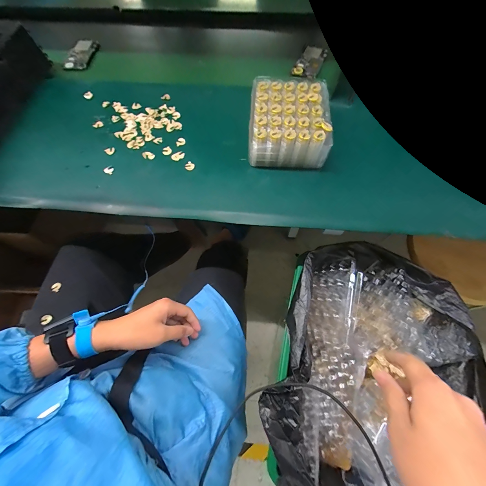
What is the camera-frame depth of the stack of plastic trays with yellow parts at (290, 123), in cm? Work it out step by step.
Edges: (292, 77), (292, 168)
Actual size parallel to the image plane ≈ 18.0 cm
Size in the image = 168 - 77 = 91 px
Focal length ≈ 230 px
Depth = focal length * actual size / size in the image = 230 * 18.0 / 91 = 45.5 cm
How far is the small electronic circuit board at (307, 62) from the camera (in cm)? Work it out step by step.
Edges: (316, 46), (301, 77)
Actual size parallel to the image plane ≈ 8.7 cm
Size in the image = sqrt((316 - 301)^2 + (77 - 46)^2) = 34 px
Depth = focal length * actual size / size in the image = 230 * 8.7 / 34 = 58.9 cm
